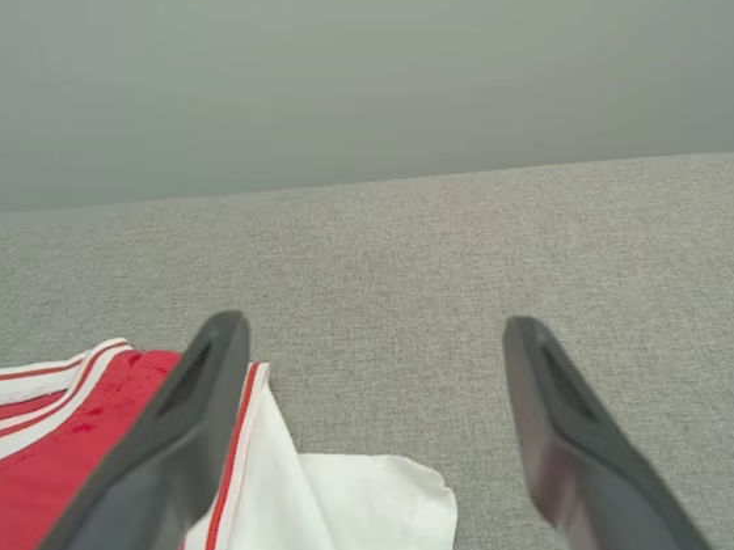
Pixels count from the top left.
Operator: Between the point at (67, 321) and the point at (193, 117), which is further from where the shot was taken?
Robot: point at (193, 117)
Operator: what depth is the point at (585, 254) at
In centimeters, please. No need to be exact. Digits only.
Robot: 35
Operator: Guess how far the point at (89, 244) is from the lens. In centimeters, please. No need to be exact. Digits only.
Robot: 41
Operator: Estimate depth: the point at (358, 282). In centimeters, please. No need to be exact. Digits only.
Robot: 35
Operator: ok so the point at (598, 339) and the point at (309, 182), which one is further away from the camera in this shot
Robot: point at (309, 182)
